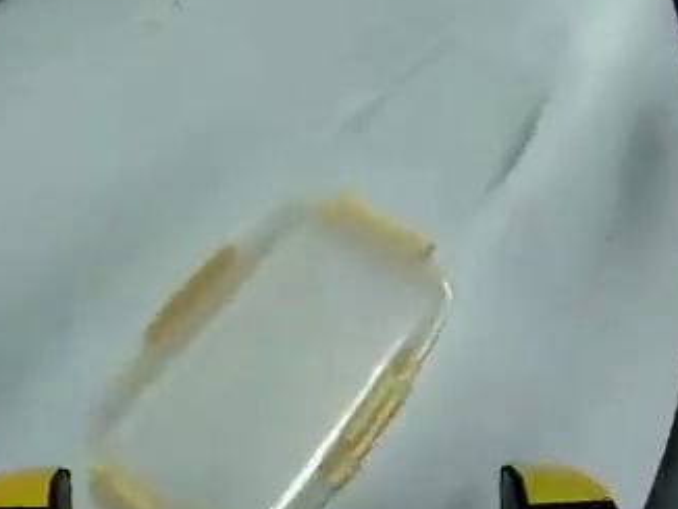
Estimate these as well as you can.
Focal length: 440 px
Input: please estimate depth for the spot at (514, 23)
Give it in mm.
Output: 424 mm
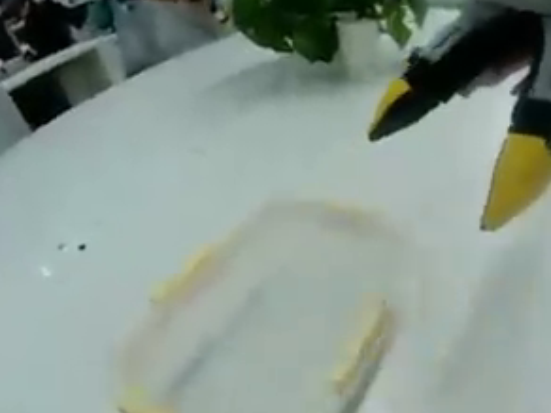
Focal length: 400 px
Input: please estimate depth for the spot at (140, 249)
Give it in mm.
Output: 372 mm
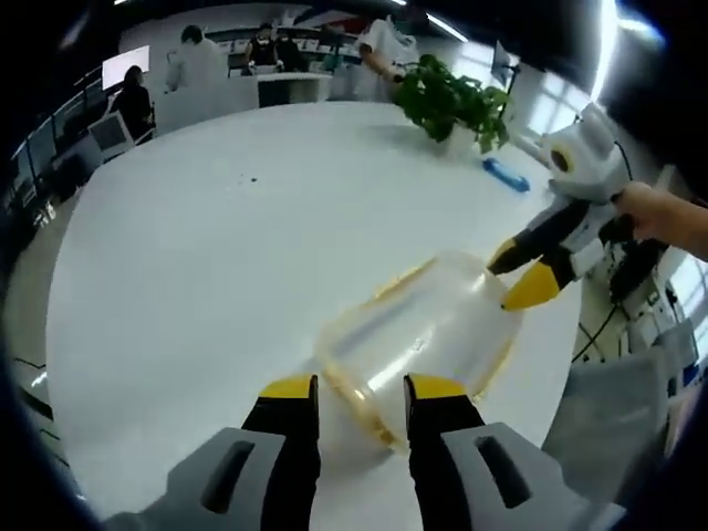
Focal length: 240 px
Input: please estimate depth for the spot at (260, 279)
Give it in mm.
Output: 243 mm
